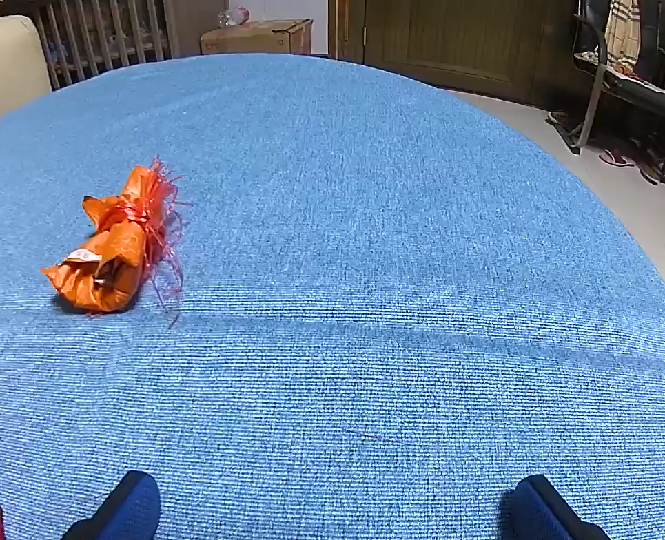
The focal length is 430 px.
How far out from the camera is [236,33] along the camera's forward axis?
5.797ft

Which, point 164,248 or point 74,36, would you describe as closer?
point 164,248

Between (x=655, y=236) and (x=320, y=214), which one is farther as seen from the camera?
(x=655, y=236)

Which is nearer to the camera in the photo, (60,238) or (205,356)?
(205,356)

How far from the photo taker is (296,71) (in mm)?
372

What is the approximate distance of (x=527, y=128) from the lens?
1879mm

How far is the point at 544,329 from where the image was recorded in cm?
14.5

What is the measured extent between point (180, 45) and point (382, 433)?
6.639 feet

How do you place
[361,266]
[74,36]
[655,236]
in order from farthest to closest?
[74,36], [655,236], [361,266]

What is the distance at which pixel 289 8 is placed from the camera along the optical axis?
2035mm

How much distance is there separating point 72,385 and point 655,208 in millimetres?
2020

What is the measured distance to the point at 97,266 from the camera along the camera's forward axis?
15.2 centimetres

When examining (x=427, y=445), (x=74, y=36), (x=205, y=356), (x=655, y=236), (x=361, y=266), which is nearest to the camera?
(x=427, y=445)

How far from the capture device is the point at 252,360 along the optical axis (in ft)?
0.44

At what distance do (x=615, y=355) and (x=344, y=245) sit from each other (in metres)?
0.12

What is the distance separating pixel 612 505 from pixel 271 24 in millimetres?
2259

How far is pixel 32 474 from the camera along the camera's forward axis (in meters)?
0.10

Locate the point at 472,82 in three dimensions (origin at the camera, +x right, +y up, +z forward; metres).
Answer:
(0.786, 1.110, 2.189)

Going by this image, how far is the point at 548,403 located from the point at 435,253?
0.254 ft

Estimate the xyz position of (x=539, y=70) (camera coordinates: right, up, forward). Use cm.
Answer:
(115.7, 120.0, 203.3)

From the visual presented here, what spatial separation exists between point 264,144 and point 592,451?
23.1cm

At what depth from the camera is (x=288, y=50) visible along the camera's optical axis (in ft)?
5.89

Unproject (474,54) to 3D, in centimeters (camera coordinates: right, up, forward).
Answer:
(77.6, 124.8, 207.9)
